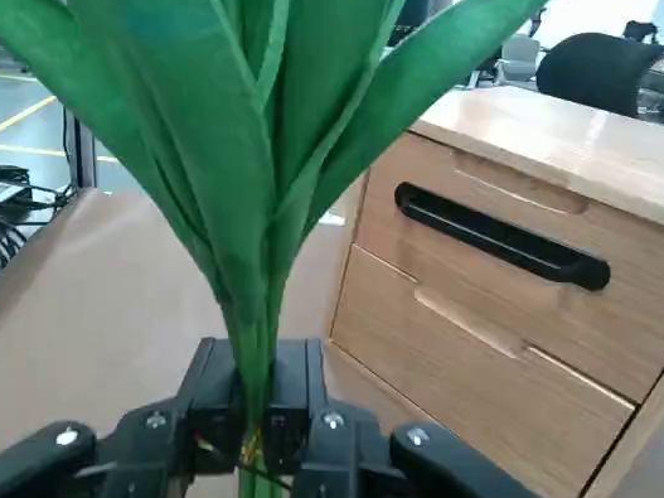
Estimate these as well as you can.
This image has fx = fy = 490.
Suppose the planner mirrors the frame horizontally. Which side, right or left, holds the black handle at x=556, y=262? Left.
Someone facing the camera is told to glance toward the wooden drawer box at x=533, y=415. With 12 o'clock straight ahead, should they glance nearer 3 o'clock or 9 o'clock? 9 o'clock.
